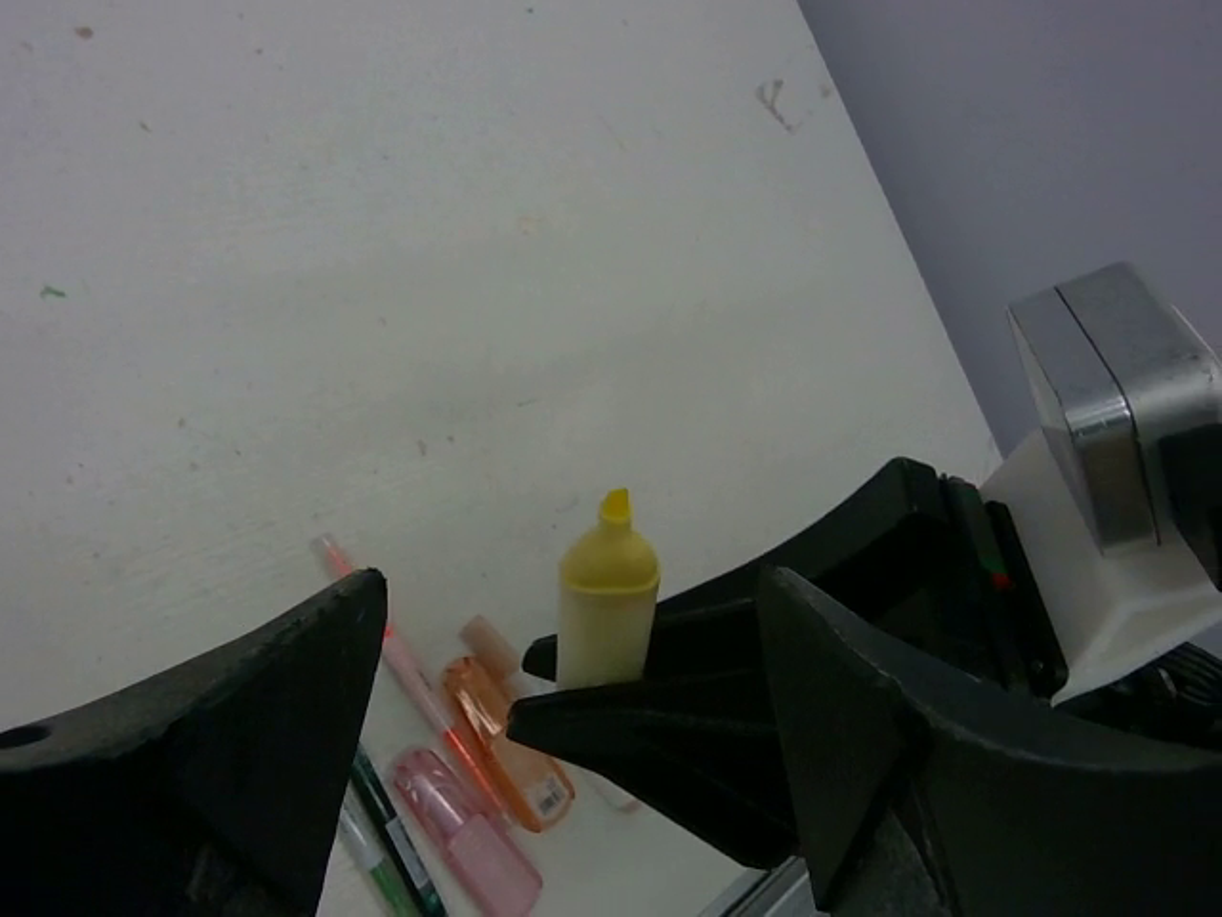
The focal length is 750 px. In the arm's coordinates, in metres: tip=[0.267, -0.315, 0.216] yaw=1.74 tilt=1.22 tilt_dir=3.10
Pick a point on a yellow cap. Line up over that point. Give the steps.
Yellow cap: at (613, 562)
Spot straight below the gripper: (360, 652)
Error right in the picture ≈ 0.015 m
Error up in the picture ≈ 0.009 m
Picture right, in the arm's axes = (cos(yaw), sin(yaw)) = (cos(1.74), sin(1.74)) = (-0.168, 0.986)
Picture up, in the arm's axes = (-sin(yaw), cos(yaw)) = (-0.986, -0.168)
Move = error right · picture right + error up · picture up = 0.015 · (-0.168, 0.986) + 0.009 · (-0.986, -0.168) = (-0.011, 0.013) m
Goal = tip + move = (0.267, -0.315) + (-0.011, 0.013) = (0.256, -0.302) m
Length of the move = √((-0.011)² + 0.013²) = 0.017 m
Lined up to begin with (within 0.02 m)? 0.017 < 0.02, so yes
